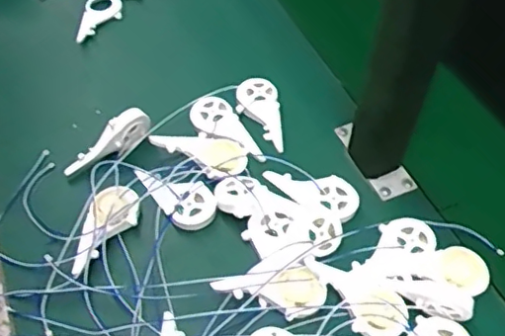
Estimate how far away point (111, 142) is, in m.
0.557
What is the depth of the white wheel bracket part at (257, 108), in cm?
61.5
